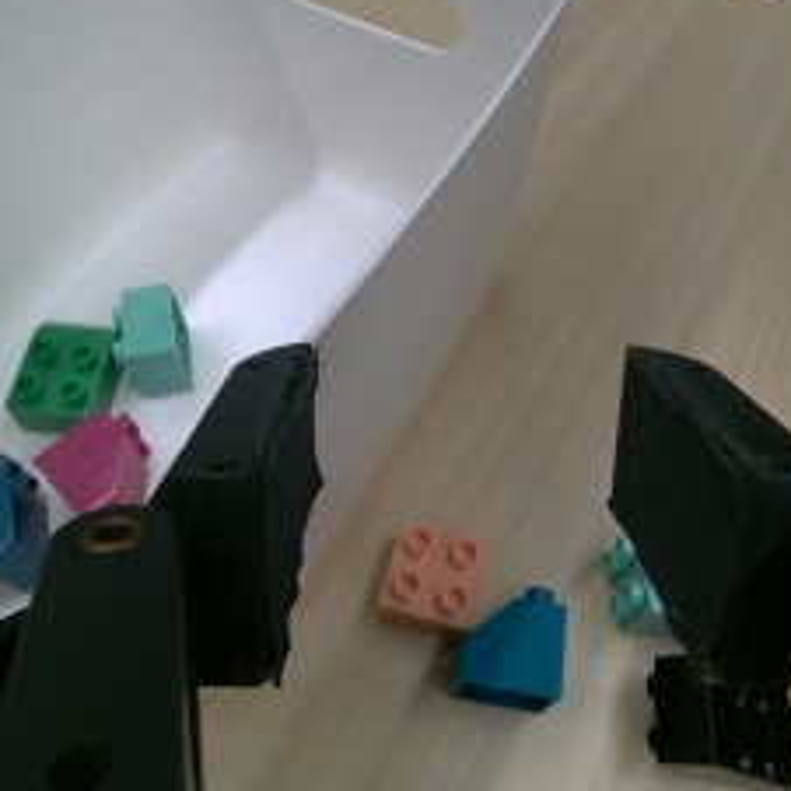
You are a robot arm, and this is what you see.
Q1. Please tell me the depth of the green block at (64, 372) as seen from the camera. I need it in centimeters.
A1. Around 28.6 cm

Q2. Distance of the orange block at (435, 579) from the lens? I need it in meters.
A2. Around 0.255 m

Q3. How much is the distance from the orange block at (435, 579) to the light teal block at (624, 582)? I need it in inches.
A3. Around 2.6 in

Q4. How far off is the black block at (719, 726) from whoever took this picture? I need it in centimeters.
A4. Around 22.3 cm

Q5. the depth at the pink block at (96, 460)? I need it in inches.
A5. Around 10.0 in

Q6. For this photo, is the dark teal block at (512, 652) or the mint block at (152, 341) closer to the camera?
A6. The dark teal block

